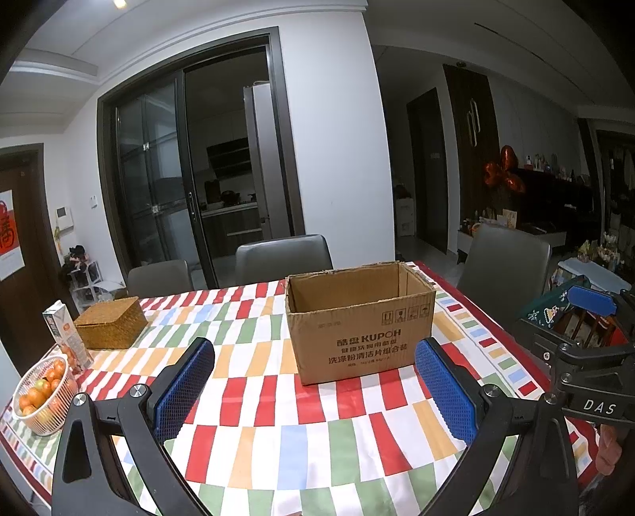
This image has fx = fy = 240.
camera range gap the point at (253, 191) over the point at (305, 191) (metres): 2.0
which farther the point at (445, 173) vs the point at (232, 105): point at (232, 105)
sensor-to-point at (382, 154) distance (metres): 1.4
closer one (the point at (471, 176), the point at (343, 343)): point at (343, 343)
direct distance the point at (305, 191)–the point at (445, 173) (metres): 2.0
